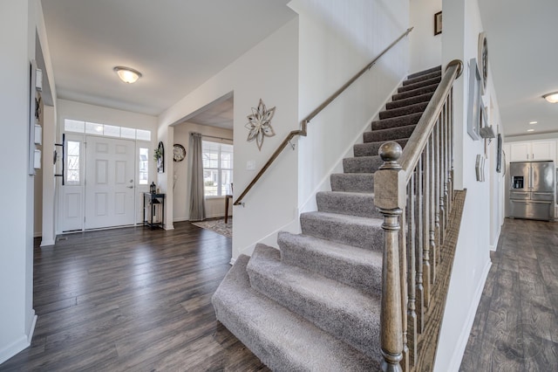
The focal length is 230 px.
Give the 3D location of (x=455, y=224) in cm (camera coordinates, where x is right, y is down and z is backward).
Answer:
(112, 25, -148)

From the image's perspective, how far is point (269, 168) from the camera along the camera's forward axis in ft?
8.37

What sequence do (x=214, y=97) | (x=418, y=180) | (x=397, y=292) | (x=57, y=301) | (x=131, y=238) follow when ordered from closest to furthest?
(x=397, y=292) < (x=418, y=180) < (x=57, y=301) < (x=214, y=97) < (x=131, y=238)

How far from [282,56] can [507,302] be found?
3.37 metres

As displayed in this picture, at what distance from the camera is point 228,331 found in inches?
68.6

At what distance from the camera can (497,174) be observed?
15.0ft

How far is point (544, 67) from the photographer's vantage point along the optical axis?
3.57 meters

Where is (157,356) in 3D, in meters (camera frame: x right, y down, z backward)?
(-0.78, 1.09, -1.49)

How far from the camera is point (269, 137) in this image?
256 centimetres

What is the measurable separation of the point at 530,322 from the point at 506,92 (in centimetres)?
445

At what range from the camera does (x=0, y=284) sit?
1.45m

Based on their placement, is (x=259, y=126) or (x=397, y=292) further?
(x=259, y=126)

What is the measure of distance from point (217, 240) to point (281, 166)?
247cm

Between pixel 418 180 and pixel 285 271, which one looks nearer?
pixel 418 180

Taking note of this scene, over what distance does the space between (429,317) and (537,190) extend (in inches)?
354

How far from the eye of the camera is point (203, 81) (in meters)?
3.79

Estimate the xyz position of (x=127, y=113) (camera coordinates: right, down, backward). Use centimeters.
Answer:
(-351, -167, -539)

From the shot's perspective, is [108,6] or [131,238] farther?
[131,238]

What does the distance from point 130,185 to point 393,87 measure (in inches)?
233

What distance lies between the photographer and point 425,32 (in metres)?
4.97

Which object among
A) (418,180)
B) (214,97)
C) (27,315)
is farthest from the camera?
(214,97)

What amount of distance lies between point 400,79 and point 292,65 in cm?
287

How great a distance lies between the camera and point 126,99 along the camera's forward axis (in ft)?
15.3
